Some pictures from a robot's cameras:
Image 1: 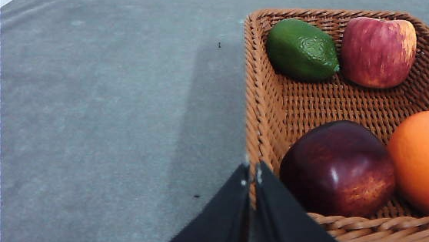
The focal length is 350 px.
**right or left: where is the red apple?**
right

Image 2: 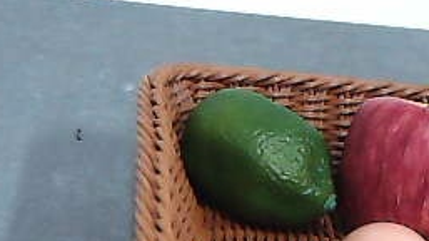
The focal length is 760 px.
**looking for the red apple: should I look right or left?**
right

